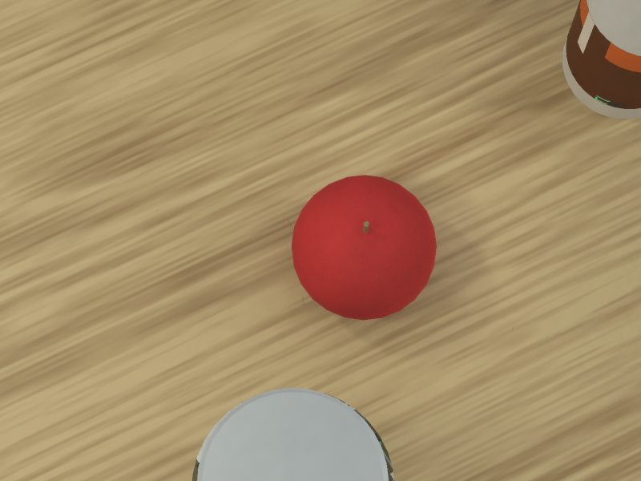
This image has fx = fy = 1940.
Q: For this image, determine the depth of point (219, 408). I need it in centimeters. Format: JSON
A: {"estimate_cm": 89.4}
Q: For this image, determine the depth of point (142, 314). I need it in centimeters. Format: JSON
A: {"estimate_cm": 90.6}
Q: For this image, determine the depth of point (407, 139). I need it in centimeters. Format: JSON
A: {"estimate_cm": 92.8}
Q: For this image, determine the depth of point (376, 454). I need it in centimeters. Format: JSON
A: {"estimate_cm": 74.0}
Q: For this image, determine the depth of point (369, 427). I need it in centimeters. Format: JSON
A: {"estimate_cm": 74.4}
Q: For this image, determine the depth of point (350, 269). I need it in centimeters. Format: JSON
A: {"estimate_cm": 85.3}
